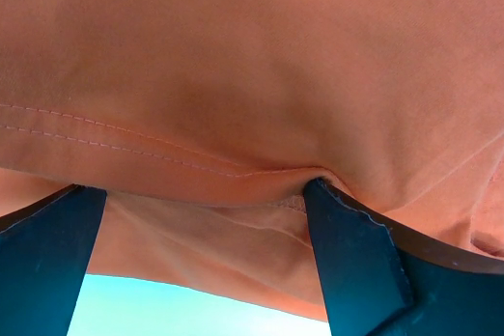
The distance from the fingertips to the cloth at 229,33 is 0.06 meters.
